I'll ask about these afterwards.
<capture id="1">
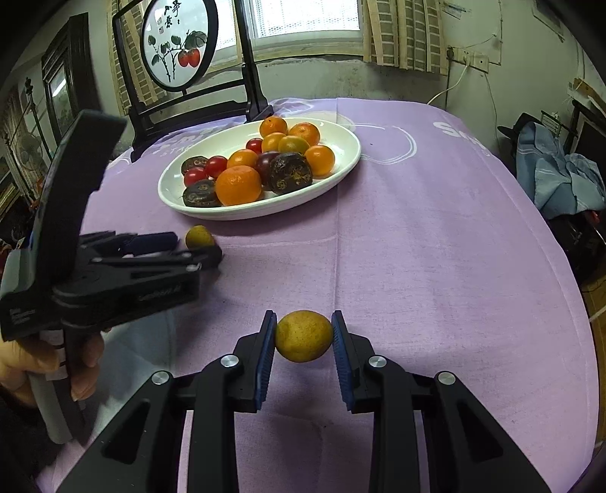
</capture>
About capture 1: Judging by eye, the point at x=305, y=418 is 0.109 m from the camera.
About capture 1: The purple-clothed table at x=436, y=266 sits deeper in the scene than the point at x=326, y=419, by 0.052 m.
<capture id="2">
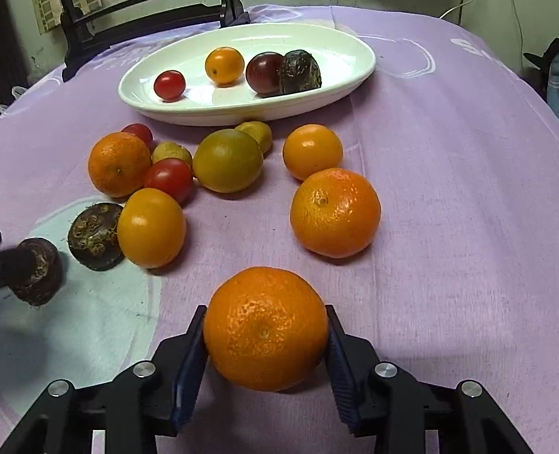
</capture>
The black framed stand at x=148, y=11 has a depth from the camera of 0.882 m.
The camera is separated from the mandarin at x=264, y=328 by 0.089 m.
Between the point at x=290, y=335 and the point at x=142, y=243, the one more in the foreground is the point at x=290, y=335.
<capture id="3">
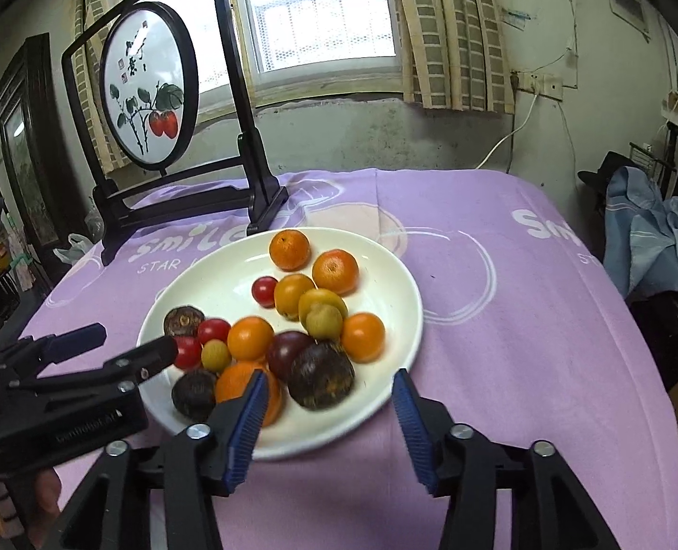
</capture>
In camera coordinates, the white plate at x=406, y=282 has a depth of 0.246 m.
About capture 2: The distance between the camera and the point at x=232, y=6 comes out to 0.390 m.
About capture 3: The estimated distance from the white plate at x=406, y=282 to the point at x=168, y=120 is 0.382 m.
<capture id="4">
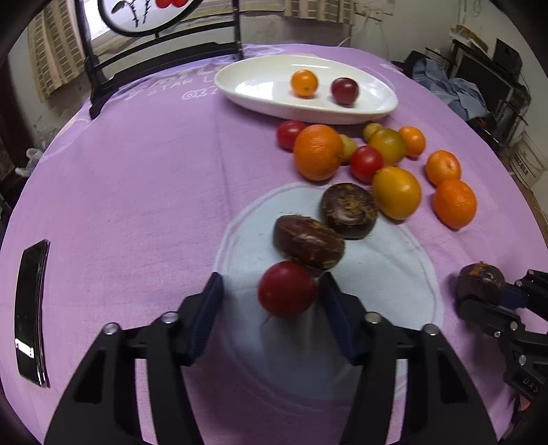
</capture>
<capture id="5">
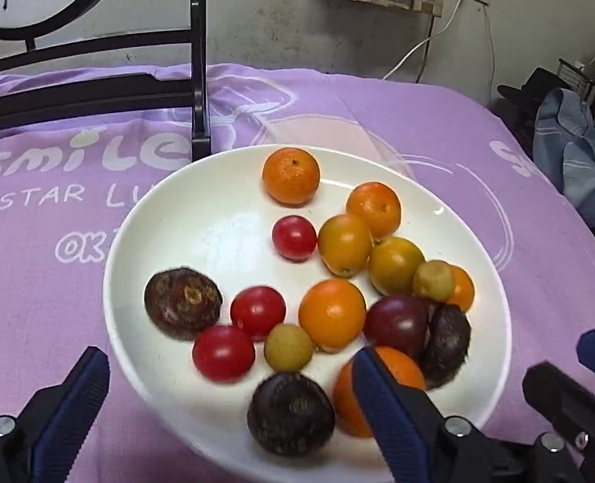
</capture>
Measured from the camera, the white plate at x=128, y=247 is 0.202 m away.
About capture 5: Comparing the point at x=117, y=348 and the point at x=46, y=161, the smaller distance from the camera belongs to the point at x=117, y=348.
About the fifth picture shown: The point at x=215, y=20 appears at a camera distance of 0.817 m.
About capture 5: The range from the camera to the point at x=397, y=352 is 0.169 m.
